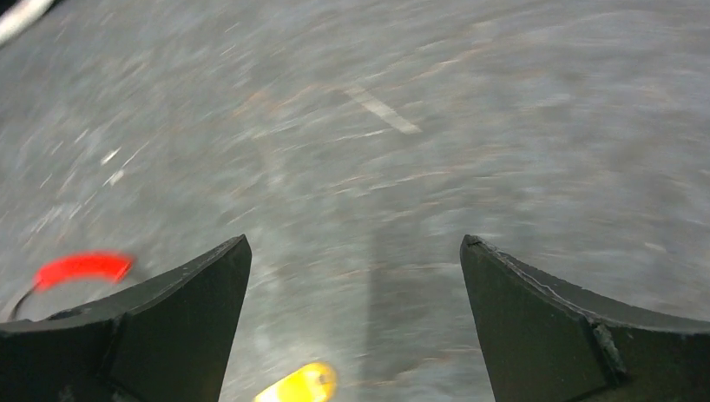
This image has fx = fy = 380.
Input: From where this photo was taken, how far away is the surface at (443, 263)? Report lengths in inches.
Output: 8.5 in
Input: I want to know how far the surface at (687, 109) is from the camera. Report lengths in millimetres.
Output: 215 mm
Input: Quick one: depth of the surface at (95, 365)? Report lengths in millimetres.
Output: 63 mm
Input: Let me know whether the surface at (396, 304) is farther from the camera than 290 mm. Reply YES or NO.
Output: NO
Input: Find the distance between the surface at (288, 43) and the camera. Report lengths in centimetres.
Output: 31.4 cm
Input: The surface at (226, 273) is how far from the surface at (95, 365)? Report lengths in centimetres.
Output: 6.0 cm
